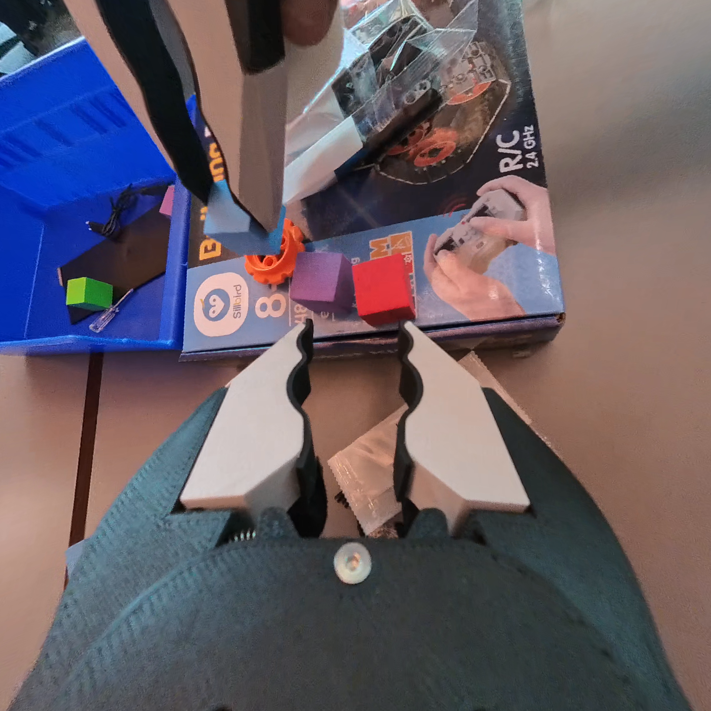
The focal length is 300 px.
depth of point 663,270
6.8 in.

How far into the scene is point 499,397, counting from the camera?
3.5 in.

Tell me how far it is between point 627,206 and point 663,270.
1.7 in.

Point 66,196 is how far from the camera?
13.5 in.

